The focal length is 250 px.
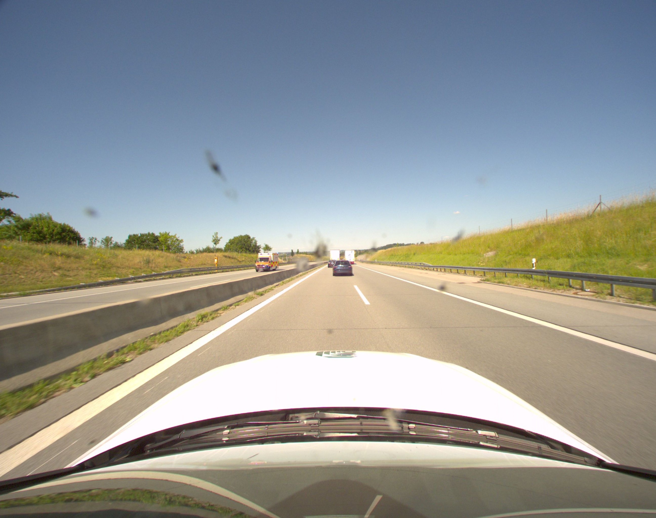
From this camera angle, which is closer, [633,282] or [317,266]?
[633,282]

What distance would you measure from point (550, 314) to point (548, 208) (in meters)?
19.0

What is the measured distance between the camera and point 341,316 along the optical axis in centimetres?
650

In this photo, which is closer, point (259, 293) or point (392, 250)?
point (259, 293)

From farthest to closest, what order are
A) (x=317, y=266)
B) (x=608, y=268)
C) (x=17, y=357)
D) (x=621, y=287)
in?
(x=317, y=266) → (x=608, y=268) → (x=621, y=287) → (x=17, y=357)

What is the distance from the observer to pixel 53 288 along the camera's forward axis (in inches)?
605

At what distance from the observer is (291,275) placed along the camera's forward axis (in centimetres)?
1991

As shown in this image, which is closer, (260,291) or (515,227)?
(260,291)

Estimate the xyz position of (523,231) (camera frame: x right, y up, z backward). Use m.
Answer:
(16.28, 2.19, -21.00)

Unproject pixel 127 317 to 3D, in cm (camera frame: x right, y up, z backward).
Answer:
(-387, -111, -463)

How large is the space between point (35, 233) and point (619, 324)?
58122 mm

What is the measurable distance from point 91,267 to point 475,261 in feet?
115

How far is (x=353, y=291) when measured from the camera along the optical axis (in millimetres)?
11540

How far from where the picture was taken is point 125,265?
25633 millimetres

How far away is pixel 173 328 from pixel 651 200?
22610 millimetres

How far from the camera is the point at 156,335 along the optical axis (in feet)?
15.9

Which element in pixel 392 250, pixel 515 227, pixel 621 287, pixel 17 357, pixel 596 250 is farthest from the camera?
pixel 392 250

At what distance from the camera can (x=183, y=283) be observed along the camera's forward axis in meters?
19.7

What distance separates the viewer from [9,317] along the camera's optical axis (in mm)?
7865

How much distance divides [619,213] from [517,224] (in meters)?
9.73

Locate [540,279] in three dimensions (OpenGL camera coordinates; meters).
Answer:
(10.58, -1.12, -12.46)

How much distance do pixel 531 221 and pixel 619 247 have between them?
1181 centimetres

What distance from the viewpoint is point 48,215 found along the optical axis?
1594 inches
